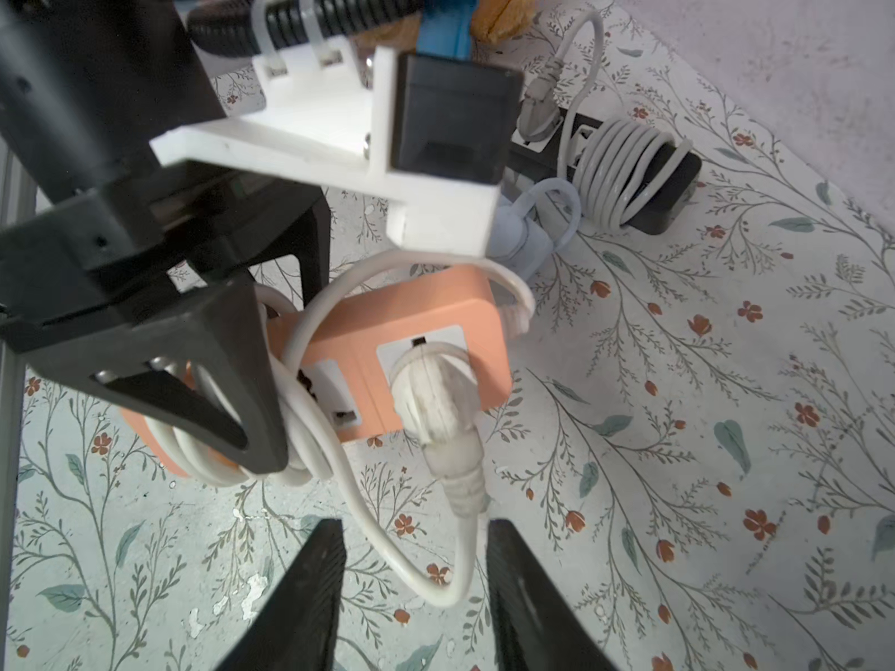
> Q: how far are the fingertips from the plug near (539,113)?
I estimate 0.319 m.
